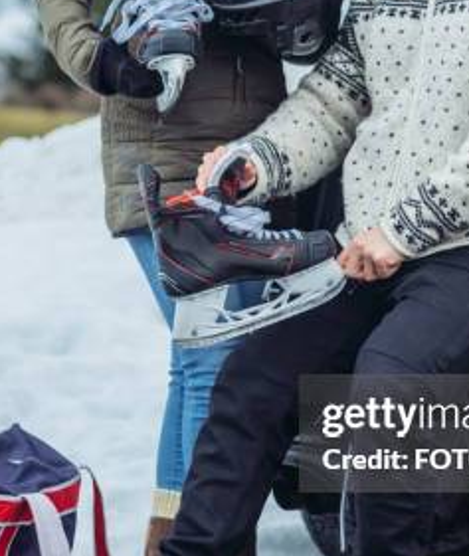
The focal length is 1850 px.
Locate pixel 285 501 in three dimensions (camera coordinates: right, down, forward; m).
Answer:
(0.11, 0.47, 3.88)

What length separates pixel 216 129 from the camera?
3785mm

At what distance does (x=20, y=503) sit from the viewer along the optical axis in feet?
11.1

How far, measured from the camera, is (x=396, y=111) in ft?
11.8

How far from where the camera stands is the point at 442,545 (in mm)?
3634

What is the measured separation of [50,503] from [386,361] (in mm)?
682

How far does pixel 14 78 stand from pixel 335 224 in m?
24.6

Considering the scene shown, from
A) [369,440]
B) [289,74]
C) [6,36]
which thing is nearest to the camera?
[369,440]

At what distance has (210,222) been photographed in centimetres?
350

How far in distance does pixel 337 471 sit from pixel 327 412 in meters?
0.18

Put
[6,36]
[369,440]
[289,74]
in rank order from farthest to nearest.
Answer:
[6,36]
[289,74]
[369,440]

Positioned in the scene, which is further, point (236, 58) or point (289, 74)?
point (289, 74)

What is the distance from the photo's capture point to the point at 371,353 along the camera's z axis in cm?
334

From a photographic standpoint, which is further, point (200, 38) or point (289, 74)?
point (289, 74)

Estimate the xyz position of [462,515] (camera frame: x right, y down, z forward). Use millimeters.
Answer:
(439, 458, 3580)

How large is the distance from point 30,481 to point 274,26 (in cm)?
101

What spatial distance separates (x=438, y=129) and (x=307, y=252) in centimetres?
35

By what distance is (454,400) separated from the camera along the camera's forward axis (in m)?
3.40

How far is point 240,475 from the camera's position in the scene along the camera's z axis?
11.2 ft

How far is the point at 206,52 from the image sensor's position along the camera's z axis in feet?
12.4

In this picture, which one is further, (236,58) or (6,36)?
(6,36)

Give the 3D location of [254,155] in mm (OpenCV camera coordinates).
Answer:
(39, -242, 3646)

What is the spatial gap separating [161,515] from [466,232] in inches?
36.2
